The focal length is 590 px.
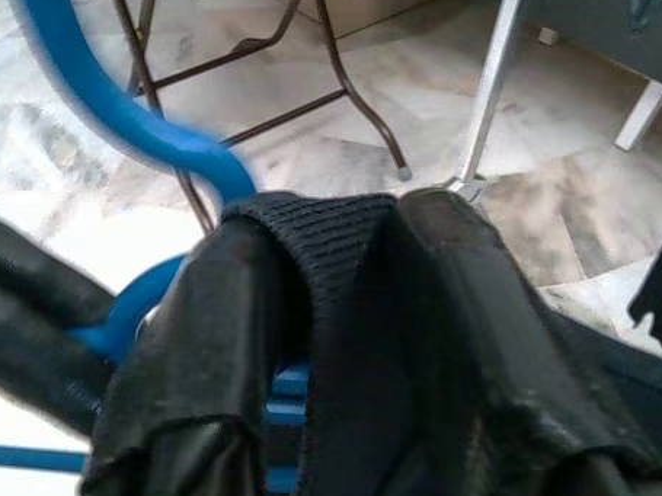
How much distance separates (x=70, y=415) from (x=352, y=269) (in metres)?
0.098

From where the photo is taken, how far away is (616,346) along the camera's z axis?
104 millimetres

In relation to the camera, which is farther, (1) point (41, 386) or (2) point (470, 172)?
(2) point (470, 172)

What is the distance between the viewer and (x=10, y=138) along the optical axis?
1.281 metres

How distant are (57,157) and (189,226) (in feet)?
1.211

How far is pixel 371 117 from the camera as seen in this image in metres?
1.238

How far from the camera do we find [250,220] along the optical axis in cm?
8.3

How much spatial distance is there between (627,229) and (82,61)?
50.95 inches

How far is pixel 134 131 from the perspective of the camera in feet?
0.289

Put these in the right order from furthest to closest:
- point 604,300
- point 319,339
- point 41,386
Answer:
1. point 604,300
2. point 41,386
3. point 319,339

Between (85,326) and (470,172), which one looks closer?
(85,326)

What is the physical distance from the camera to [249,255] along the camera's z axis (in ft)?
0.250

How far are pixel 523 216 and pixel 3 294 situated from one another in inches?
45.98

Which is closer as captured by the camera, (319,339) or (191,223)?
(319,339)

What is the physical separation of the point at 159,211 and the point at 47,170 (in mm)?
282

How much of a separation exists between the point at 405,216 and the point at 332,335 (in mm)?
20

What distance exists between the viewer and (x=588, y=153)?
53.60 inches

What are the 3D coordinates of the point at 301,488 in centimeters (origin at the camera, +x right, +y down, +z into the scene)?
(-0.5, 4.1, 9.8)

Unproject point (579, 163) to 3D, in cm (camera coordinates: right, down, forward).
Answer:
(54.9, -18.4, 133.6)

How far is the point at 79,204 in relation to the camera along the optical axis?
3.817ft

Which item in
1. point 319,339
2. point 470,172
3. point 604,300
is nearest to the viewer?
point 319,339

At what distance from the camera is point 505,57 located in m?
0.762

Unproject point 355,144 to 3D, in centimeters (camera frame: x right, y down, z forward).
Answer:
(5.5, -22.8, 132.7)
